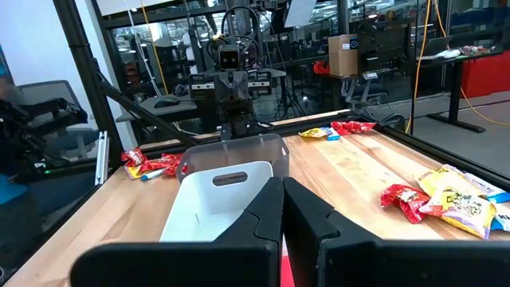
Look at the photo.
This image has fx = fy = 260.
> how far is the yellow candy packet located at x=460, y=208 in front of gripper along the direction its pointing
The yellow candy packet located at x=460, y=208: 192 millimetres.
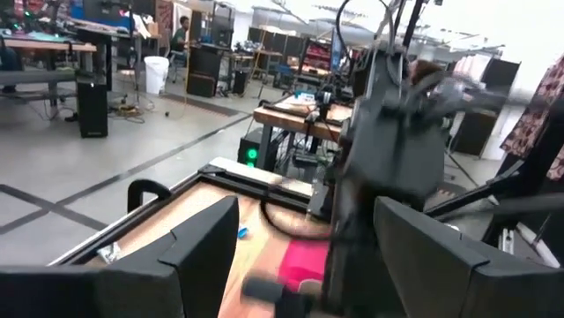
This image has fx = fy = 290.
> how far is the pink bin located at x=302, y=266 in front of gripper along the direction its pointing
The pink bin located at x=302, y=266: 328 millimetres.
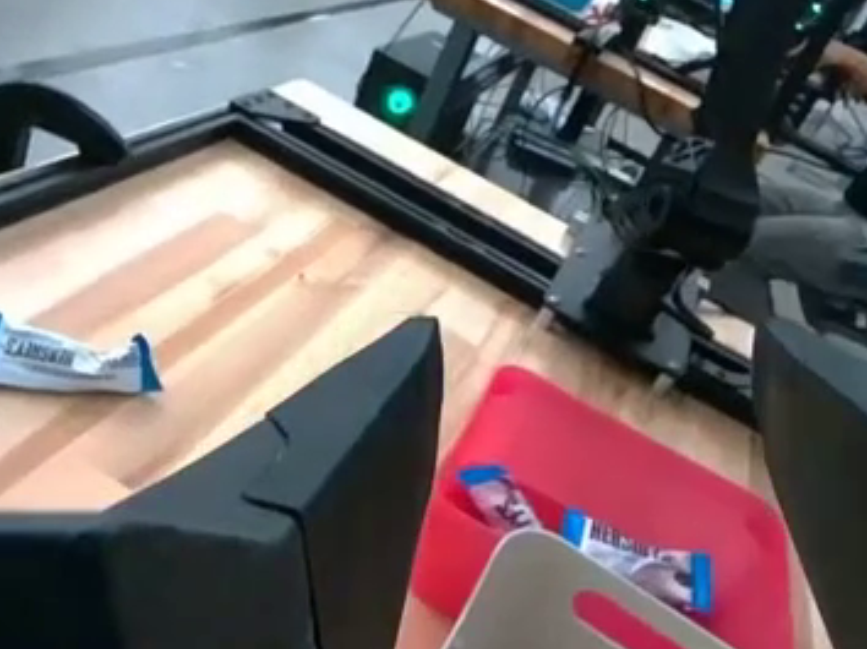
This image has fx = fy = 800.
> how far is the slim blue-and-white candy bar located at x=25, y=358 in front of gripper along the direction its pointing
The slim blue-and-white candy bar located at x=25, y=358: 239 millimetres.
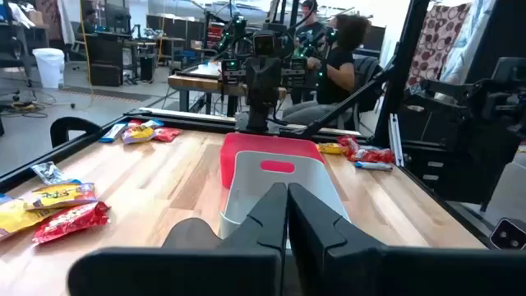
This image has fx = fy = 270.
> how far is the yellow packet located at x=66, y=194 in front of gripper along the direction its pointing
The yellow packet located at x=66, y=194: 233 millimetres.
